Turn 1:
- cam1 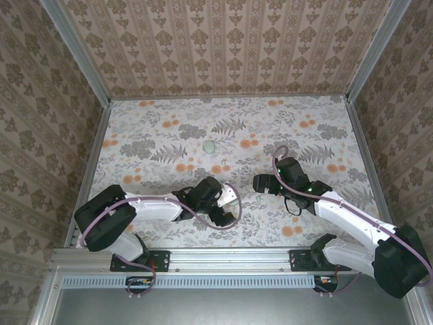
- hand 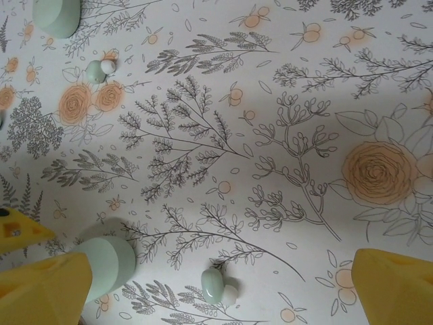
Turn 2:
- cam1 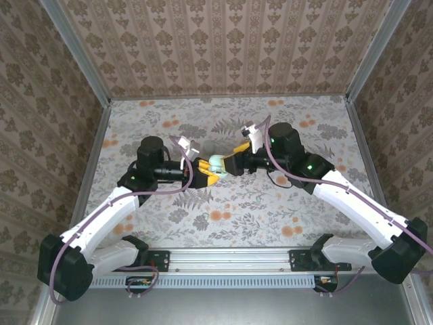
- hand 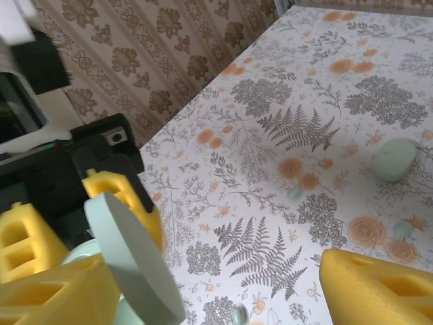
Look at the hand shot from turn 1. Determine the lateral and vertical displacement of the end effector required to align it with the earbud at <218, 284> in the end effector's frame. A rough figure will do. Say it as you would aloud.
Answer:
One millimetre left; seventy millimetres down.
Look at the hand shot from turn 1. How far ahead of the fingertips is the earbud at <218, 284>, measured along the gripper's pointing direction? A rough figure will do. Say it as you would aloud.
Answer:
Fifty millimetres.
